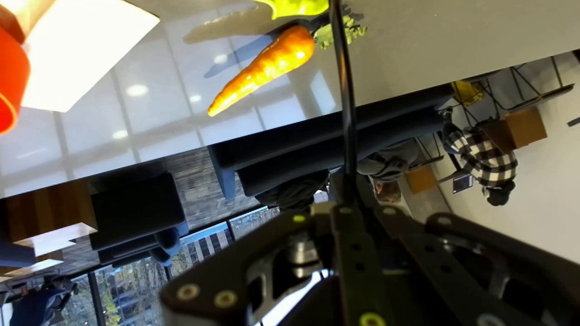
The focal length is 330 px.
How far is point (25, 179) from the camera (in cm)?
46.0
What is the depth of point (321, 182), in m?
2.182
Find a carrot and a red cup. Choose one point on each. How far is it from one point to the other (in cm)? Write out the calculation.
Carrot: pixel (288, 51), depth: about 34.8 cm
Red cup: pixel (15, 64), depth: about 22.1 cm
Gap in the image plane: about 18.8 cm
Depth gap = 34.8 - 22.1 = 12.7 cm
Total distance = sqrt(gap in the image plane^2 + depth gap^2) = sqrt(18.8^2 + 12.7^2) = 22.7 cm
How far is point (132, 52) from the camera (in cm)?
31.3
